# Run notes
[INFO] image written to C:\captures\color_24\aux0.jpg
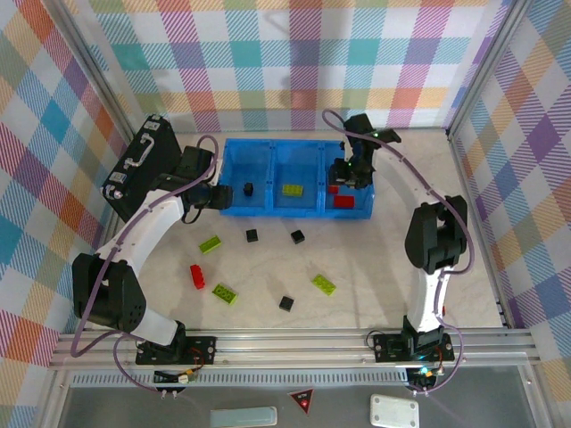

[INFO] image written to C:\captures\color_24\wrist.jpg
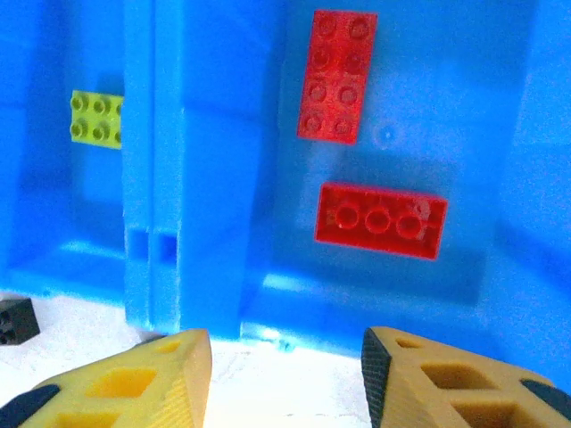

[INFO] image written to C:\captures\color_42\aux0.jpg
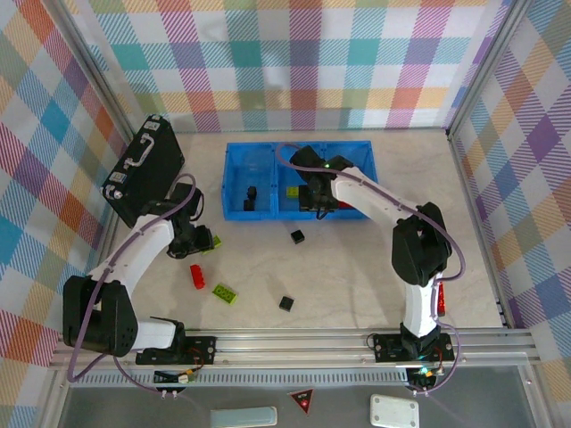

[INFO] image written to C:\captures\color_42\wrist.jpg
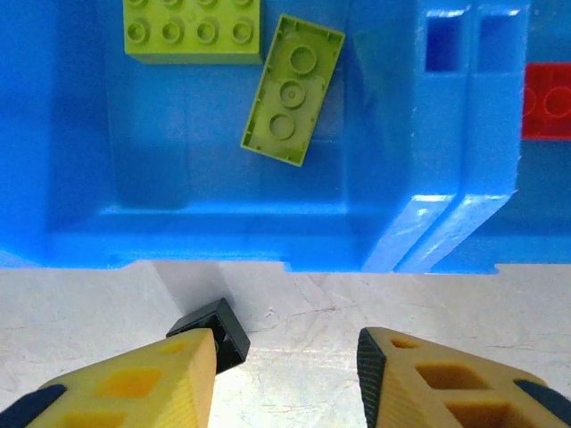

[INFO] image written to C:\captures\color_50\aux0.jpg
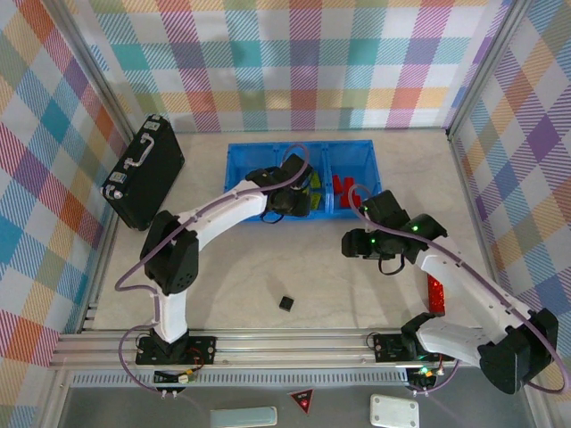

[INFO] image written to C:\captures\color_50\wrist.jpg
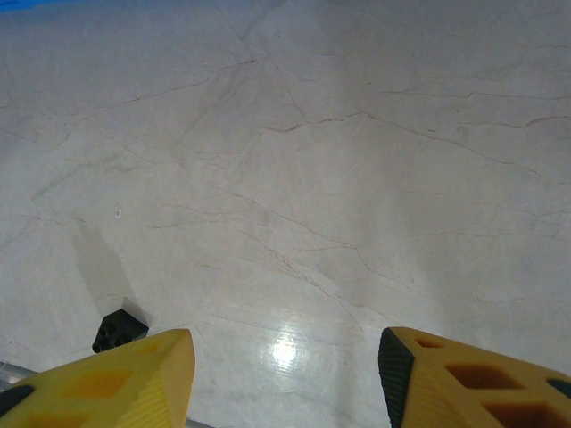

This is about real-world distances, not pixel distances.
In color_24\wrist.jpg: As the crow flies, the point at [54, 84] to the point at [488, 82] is 25.8 cm.
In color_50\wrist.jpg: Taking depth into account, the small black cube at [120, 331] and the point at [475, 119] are 29.0 cm apart.
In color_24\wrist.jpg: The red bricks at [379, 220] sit 18.5 cm from the camera.
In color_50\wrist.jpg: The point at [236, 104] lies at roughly 24.3 cm from the camera.
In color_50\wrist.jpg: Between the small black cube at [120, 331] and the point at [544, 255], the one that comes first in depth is the point at [544, 255].
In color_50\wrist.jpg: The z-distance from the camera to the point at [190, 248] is 26.7 cm.
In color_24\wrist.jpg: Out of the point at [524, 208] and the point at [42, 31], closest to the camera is the point at [524, 208].
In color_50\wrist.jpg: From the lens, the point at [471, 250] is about 20.8 cm away.
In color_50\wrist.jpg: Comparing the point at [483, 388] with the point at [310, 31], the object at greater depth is the point at [310, 31].
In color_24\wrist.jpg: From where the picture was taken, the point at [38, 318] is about 29.2 cm away.
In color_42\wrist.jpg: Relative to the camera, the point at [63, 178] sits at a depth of 15.4 cm.
